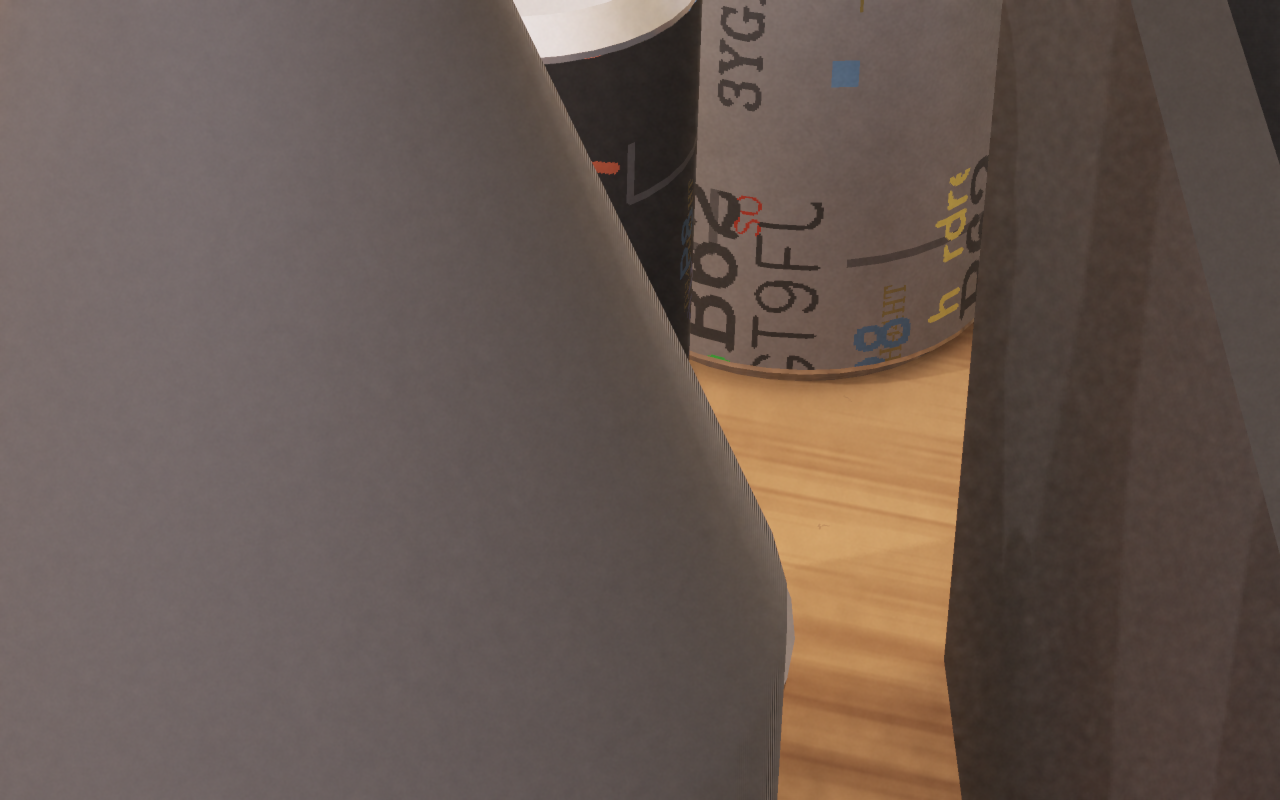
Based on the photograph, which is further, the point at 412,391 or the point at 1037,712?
the point at 1037,712

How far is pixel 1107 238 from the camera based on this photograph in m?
0.393

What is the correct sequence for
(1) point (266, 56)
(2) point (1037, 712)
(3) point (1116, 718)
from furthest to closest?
1. (2) point (1037, 712)
2. (3) point (1116, 718)
3. (1) point (266, 56)

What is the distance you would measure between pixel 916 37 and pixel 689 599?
0.356 metres

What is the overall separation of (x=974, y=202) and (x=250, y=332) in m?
0.408

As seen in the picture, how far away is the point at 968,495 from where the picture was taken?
52.8 centimetres

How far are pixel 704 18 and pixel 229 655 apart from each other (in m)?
0.374

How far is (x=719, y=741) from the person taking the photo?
24.4cm

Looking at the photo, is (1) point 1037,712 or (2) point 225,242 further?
(1) point 1037,712

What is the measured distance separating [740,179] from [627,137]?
0.140 meters

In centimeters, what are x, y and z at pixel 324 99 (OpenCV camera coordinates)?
(-2.0, -1.9, 22.0)

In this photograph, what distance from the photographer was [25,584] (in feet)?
0.745

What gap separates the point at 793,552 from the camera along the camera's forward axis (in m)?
0.583

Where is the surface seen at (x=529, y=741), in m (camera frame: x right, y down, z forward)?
(-0.007, 0.023, 0.232)

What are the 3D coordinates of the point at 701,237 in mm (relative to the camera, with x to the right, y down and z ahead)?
(11, -28, 611)

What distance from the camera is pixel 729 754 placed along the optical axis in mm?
245

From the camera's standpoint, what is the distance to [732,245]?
1.998 feet

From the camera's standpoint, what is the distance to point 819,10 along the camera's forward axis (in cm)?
58.1

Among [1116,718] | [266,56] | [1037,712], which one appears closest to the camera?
[266,56]

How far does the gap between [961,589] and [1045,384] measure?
9.8 centimetres

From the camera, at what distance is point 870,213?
1.984ft

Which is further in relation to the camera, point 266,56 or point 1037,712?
point 1037,712
